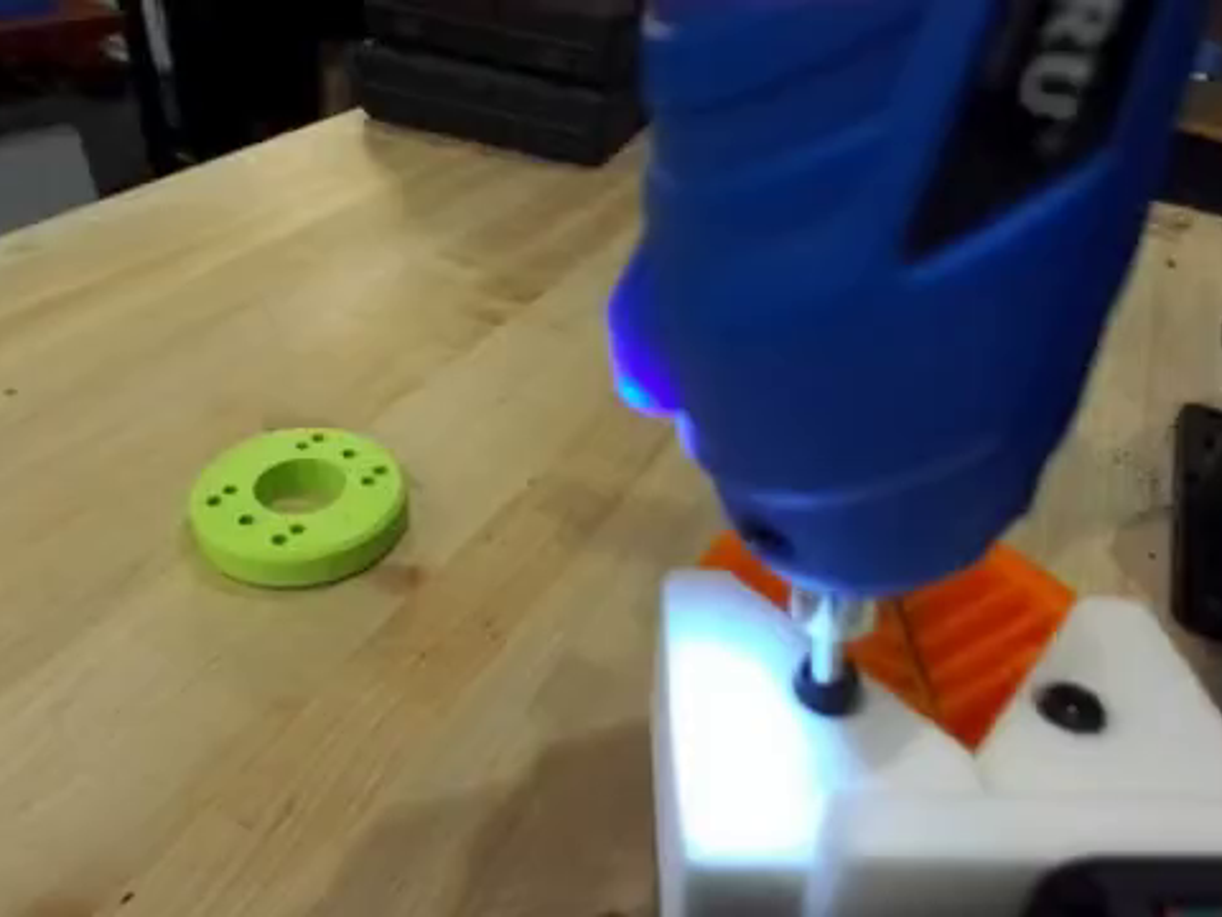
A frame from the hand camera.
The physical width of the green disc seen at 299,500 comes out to 8.8 centimetres.
